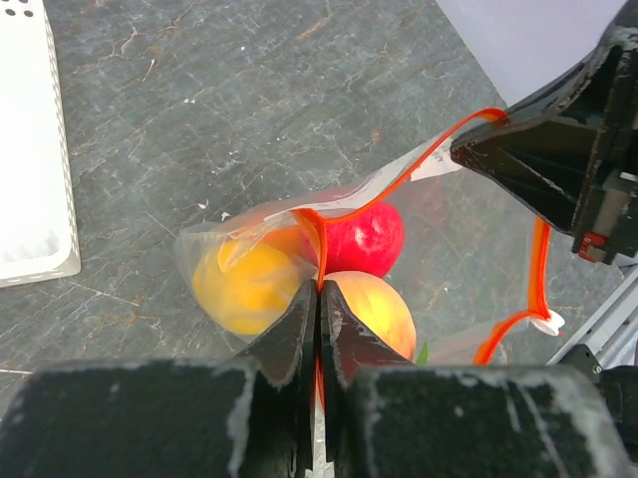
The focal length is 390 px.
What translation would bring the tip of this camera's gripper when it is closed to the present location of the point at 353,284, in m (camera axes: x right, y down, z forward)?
(0.018, 0.007, 0.072)

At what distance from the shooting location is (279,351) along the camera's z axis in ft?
0.27

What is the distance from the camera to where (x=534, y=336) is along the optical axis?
1.651 feet

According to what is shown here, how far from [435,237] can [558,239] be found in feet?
0.72

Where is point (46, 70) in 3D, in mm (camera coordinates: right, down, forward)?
(-226, -137, 312)

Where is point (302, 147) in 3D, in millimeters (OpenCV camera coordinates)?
(-27, -109, 470)

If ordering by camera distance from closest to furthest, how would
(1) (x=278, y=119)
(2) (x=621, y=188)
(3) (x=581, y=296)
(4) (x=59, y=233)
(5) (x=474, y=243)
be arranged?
(2) (x=621, y=188)
(4) (x=59, y=233)
(1) (x=278, y=119)
(5) (x=474, y=243)
(3) (x=581, y=296)

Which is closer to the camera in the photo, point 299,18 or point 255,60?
point 255,60

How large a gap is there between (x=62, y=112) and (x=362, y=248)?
1.087 feet

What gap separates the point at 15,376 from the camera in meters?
0.31

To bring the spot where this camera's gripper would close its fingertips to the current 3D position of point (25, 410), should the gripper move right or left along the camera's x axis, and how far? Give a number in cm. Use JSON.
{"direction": "left", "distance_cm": 2.2}

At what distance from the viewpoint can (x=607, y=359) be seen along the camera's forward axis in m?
0.54

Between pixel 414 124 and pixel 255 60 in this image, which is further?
pixel 414 124

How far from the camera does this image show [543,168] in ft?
0.59

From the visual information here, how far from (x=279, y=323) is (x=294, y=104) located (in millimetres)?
431

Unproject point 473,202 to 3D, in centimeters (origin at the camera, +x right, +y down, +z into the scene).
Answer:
(20.5, -5.0, 53.7)

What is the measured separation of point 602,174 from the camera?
0.468 ft

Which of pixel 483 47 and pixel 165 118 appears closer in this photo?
pixel 165 118

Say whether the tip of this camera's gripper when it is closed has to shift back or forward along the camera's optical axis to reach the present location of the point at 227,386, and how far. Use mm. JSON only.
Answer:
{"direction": "back", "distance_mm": 117}

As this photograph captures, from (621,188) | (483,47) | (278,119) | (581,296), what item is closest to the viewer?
(621,188)

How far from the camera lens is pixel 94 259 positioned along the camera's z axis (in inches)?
14.01

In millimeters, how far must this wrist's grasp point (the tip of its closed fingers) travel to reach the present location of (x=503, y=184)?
121

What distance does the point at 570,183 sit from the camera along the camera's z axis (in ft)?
0.56

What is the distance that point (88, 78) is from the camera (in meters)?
0.41

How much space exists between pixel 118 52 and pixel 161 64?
0.05 meters

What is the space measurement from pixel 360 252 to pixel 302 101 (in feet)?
0.92

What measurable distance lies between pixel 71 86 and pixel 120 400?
1.552 feet
